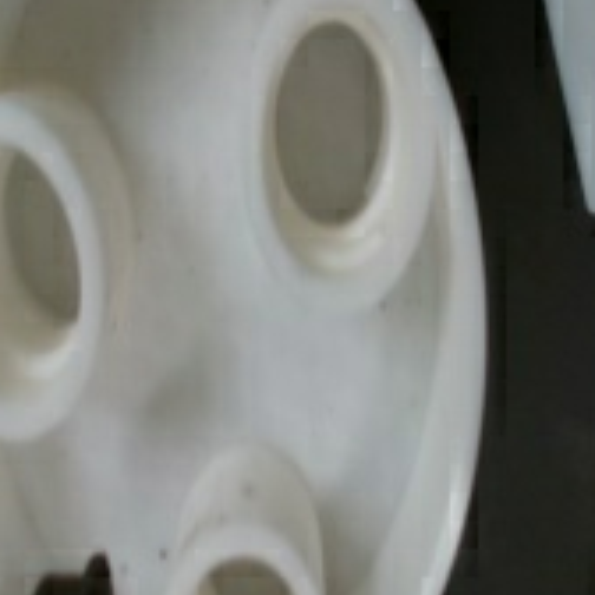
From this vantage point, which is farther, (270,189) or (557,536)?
(557,536)

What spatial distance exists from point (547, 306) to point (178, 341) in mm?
85

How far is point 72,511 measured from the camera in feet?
0.400

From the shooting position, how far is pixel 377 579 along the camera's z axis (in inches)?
4.71

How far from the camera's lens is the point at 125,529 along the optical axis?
124 mm

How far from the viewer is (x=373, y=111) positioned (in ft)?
0.379

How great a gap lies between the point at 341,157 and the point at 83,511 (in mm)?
70

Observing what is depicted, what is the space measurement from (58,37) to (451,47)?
0.079 m

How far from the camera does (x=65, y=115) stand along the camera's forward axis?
10.0cm

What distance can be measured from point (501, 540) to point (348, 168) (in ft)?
0.222

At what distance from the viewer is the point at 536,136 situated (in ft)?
0.407

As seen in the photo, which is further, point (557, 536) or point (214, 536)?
point (557, 536)

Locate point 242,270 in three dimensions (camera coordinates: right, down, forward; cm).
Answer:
(-1.2, -0.3, 11.8)

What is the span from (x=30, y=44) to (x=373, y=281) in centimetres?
6.9

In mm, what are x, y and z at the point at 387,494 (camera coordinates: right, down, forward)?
(20, 24, 122)

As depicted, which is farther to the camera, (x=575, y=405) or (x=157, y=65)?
(x=575, y=405)

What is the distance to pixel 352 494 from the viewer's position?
0.403 ft

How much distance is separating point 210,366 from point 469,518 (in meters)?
0.068

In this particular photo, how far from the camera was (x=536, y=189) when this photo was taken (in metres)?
0.126

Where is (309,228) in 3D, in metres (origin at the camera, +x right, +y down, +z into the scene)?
(0.002, -0.008, 0.110)

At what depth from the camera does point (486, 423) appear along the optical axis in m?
0.134
